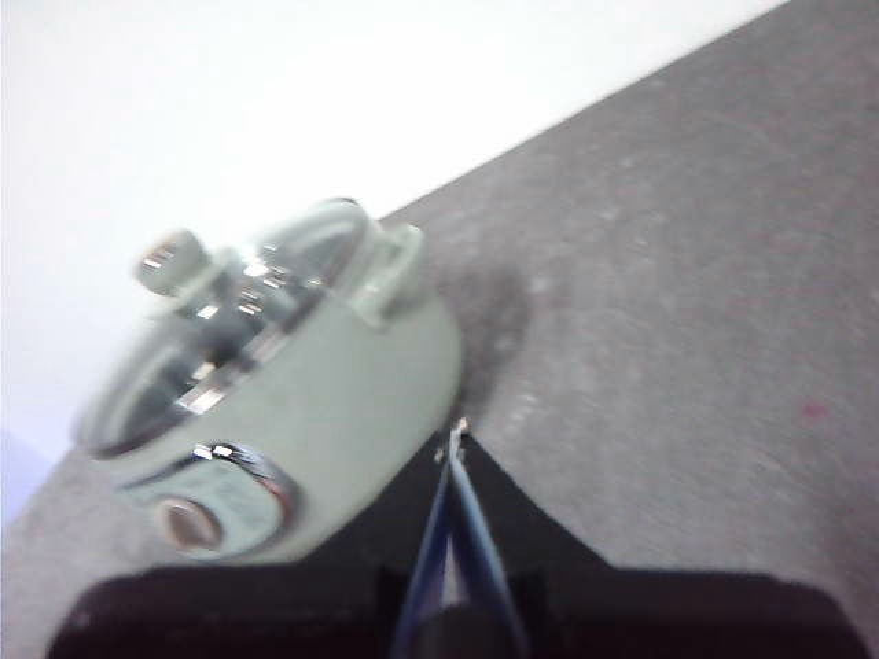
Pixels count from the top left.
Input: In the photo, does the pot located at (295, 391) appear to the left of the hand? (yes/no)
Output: yes
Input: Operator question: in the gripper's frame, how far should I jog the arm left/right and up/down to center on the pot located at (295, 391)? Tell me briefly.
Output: It's 8.2 cm to the left and 8.0 cm down.
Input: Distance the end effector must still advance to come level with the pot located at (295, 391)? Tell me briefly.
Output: The pot located at (295, 391) is 18.2 cm ahead.
